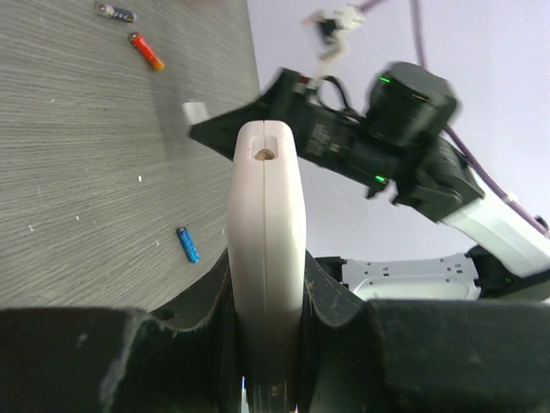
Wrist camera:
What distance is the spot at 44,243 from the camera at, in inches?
7.9 in
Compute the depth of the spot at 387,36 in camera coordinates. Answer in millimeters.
725 mm
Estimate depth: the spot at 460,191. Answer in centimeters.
33.1 cm
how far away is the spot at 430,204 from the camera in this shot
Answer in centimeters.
33.4 cm
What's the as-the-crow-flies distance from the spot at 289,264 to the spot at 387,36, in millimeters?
793 mm
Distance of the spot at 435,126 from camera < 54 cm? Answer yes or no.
yes
